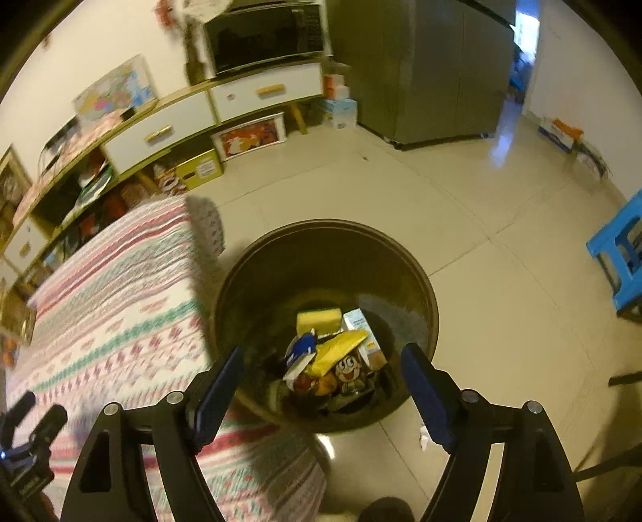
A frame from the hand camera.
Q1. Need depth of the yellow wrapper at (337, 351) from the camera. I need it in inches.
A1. about 16.3 inches

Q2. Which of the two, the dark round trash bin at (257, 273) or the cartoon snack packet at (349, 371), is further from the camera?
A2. the cartoon snack packet

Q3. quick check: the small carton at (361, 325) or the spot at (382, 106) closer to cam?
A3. the small carton at (361, 325)

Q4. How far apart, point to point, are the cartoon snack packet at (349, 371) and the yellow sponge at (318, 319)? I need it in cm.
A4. about 11.7 centimeters

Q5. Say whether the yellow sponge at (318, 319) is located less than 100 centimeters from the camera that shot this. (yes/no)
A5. yes

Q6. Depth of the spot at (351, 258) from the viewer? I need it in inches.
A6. about 13.7 inches

